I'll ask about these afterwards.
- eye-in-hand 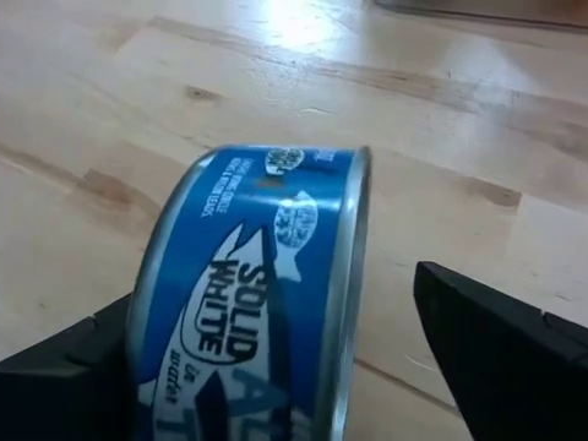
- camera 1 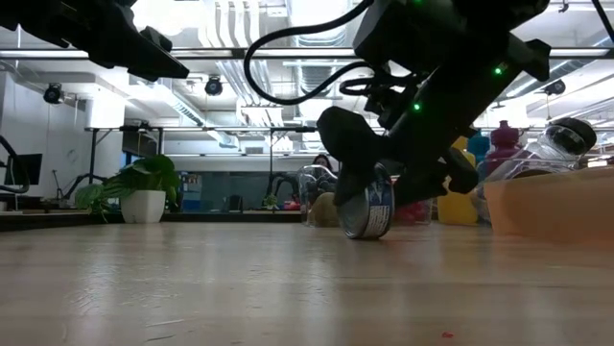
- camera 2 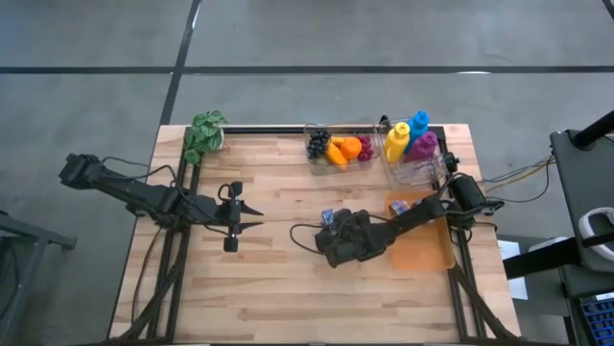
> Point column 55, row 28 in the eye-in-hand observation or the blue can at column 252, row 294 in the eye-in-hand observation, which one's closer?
The blue can at column 252, row 294 in the eye-in-hand observation is closer to the camera.
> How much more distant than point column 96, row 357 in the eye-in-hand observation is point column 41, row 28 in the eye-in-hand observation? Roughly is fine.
Depth difference is 188 mm.
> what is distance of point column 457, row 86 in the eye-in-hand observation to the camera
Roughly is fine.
188 mm or so.
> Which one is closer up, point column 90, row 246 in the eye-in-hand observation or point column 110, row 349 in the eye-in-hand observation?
Pretty sure it's point column 110, row 349 in the eye-in-hand observation.
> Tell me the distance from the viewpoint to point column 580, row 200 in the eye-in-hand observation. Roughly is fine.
That's 153 mm.
